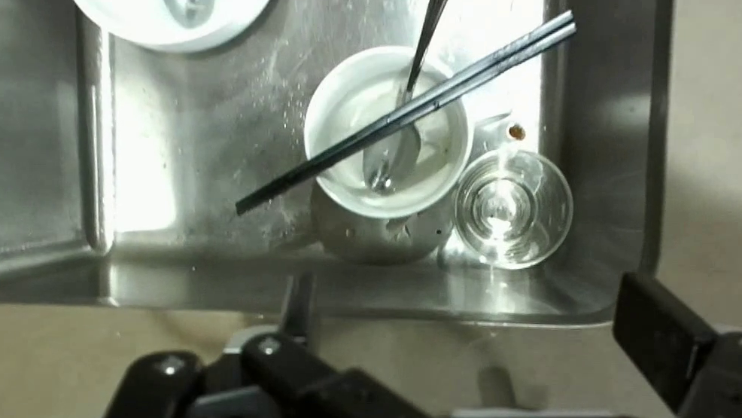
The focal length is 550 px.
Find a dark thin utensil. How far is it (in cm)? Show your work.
Location: (557, 30)
Edge pixels: (235, 209), (573, 21)
Apparent size = √((573 - 235)² + (209 - 21)²) = 387 px
True size ≈ 24.3 cm
Distance = focal length × true size / apparent size = 550 × 24.3 / 387 = 34.5 cm
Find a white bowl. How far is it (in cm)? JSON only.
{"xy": [366, 75], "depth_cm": 37.5}
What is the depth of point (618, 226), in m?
0.289
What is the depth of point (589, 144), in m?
0.352
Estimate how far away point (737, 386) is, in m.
0.095
